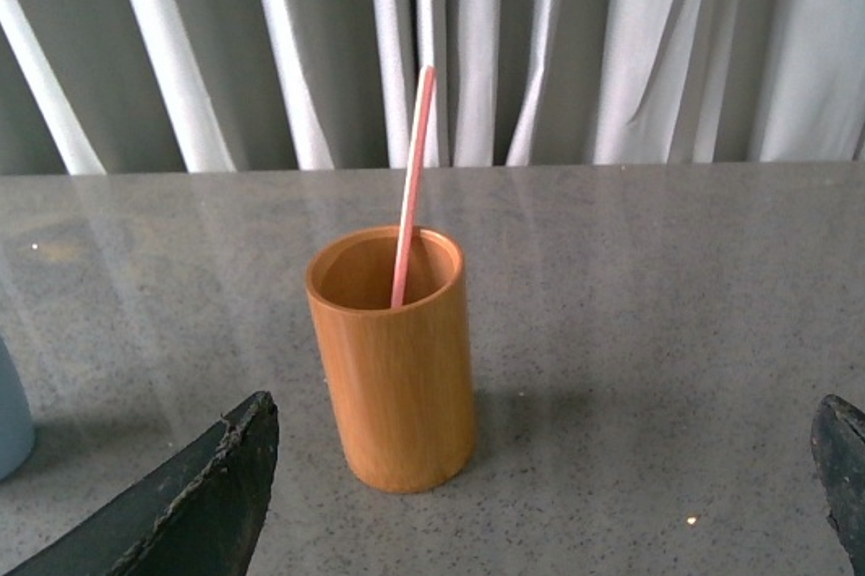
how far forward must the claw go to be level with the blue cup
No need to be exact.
Roughly 20 cm.
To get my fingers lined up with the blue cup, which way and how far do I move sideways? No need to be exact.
Maybe 29 cm left.
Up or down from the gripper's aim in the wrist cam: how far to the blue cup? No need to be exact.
Jog 19 cm down.
